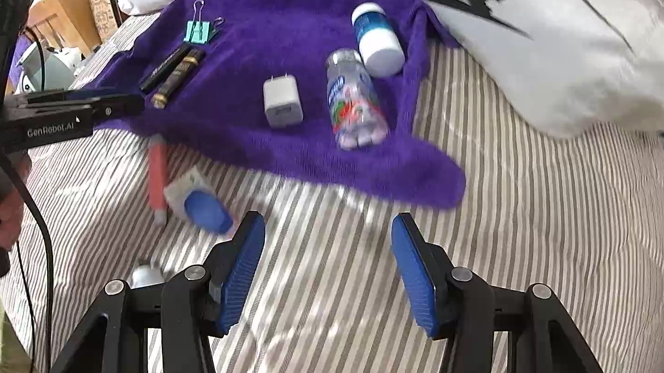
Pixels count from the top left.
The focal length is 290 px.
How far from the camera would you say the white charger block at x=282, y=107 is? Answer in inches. Measured from the camera, the white charger block at x=282, y=107 is 8.2 inches away.
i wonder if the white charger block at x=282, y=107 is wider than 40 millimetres No
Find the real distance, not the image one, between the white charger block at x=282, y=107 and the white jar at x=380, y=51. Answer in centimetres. As the crow flies, the white charger block at x=282, y=107 to the white jar at x=380, y=51 is 9.1 centimetres.
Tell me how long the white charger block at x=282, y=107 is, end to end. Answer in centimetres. In real life, the white charger block at x=282, y=107 is about 3.9 centimetres long.
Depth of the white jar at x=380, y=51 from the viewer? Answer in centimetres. The depth of the white jar at x=380, y=51 is 22.0 centimetres.
